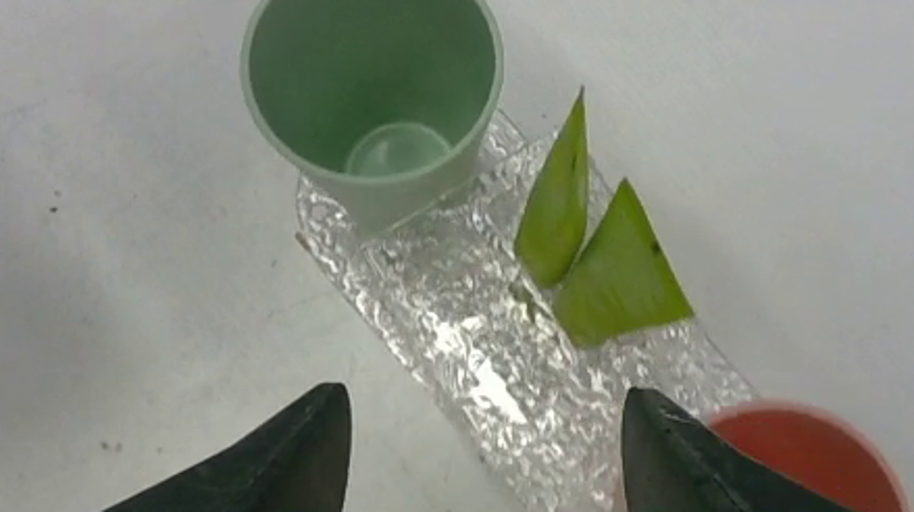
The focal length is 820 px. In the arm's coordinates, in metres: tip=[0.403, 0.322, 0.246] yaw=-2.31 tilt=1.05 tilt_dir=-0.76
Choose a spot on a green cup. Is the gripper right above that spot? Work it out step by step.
Green cup: pixel (371, 61)
Spot straight below the gripper: (476, 435)
Error right in the image ~ -0.045 m
Error up in the image ~ 0.154 m
Image right, in the arm's axes = (cos(yaw), sin(yaw)) = (cos(-2.31), sin(-2.31)) = (-0.674, -0.739)
Image up, in the arm's axes = (-sin(yaw), cos(yaw)) = (0.739, -0.674)
Move = error right * image right + error up * image up = -0.045 * (-0.674, -0.739) + 0.154 * (0.739, -0.674) = (0.144, -0.071) m
Target = tip + move = (0.403, 0.322) + (0.144, -0.071) = (0.547, 0.251) m
Length of the move = sqrt(0.144**2 + (-0.071)**2) = 0.161 m
Lined up (within 0.02 m)? 0.161 >= 0.02, so no
